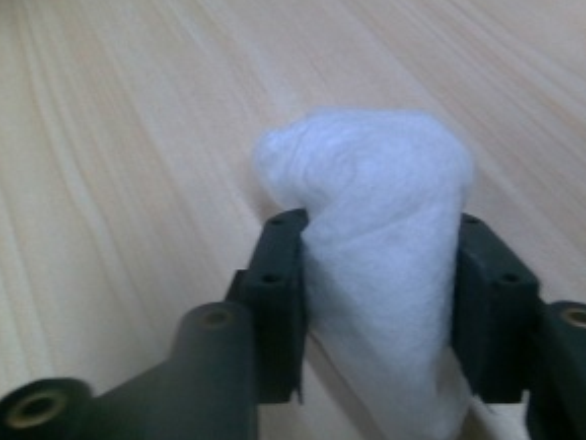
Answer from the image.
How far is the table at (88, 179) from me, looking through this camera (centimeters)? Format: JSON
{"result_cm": 13.9}
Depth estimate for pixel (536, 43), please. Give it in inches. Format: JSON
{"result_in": 5.5}
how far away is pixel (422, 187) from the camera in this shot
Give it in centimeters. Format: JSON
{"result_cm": 8.3}
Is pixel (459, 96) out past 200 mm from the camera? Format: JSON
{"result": false}
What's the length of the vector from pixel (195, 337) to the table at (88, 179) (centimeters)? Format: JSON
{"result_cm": 9.4}
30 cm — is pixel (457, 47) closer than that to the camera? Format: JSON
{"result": true}
